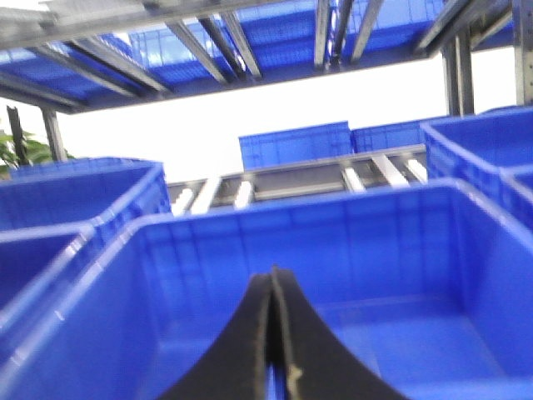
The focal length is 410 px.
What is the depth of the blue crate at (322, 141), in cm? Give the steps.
True span ≈ 41.6 cm
Edge pixels: (242, 153), (349, 137)
Apparent span = √((349 - 242)² + (153 - 137)²) = 108 px
Depth = focal length · true span / apparent span = 410 · 41.6 / 108 = 157.9 cm
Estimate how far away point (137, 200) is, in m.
0.687
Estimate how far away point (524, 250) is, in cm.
35.7
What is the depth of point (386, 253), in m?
0.541
